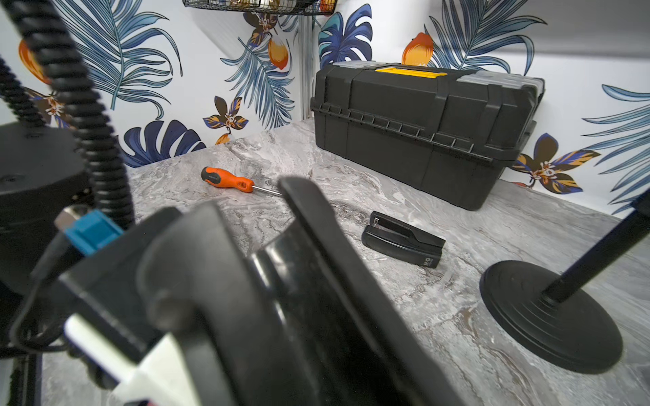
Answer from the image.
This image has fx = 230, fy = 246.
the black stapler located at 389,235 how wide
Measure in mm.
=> 49 millimetres
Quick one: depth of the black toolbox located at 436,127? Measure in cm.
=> 37.5 centimetres
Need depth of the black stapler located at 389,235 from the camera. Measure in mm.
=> 314 millimetres
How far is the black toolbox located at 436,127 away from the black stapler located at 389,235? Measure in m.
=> 0.196 metres
